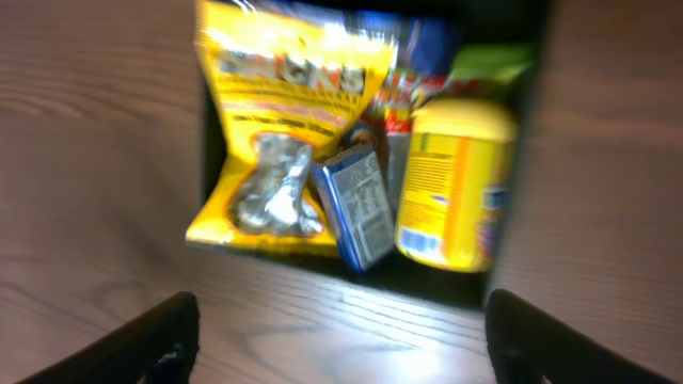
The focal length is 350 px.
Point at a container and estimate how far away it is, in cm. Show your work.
Position in the image: (463, 128)
Edge pixels: (441, 267), (468, 100)
Span in the image = sqrt((468 - 441)**2 + (267 - 100)**2) = 169 px
Physical span ~ 9.0 cm
Depth = focal length * physical span / span in the image = 350 * 9.0 / 169 = 18.6 cm
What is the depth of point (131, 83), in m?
0.333
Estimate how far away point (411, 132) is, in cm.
21.0
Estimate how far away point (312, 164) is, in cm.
20.3
